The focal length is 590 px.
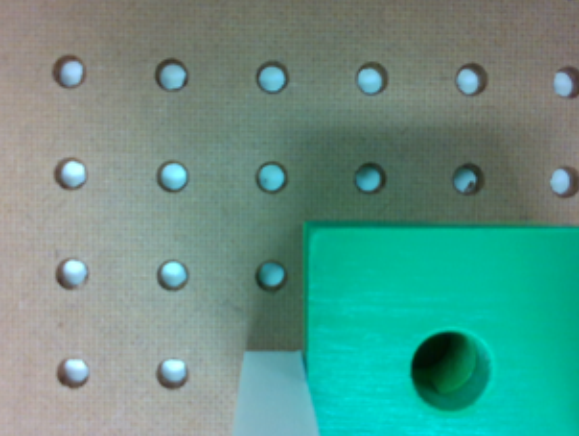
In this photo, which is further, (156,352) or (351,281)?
(156,352)

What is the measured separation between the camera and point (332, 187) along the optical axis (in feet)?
0.50

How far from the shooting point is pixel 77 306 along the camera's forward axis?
0.15m

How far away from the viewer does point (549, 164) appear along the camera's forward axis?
153mm

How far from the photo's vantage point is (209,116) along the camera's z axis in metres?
0.15

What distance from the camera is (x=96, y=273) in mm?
151

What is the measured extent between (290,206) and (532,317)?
0.390 feet

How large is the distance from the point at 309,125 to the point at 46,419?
0.10 m

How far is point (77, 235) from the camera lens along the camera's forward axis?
0.15m

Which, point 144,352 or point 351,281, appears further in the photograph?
point 144,352

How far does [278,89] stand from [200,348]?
2.76 inches

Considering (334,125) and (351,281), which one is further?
(334,125)

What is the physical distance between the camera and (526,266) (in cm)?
3.4

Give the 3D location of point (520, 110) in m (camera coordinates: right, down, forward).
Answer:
(0.059, -0.028, 0.152)

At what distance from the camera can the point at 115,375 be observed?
0.15m

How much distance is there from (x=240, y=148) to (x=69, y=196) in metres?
0.04

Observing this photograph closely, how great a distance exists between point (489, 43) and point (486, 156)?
2.9 cm

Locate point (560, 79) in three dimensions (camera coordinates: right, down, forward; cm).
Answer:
(7.1, -3.6, 15.5)

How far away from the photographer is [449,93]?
0.15 metres

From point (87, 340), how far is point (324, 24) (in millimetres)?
101

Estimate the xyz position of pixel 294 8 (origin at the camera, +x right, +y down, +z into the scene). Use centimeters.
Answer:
(0.1, -5.3, 14.8)
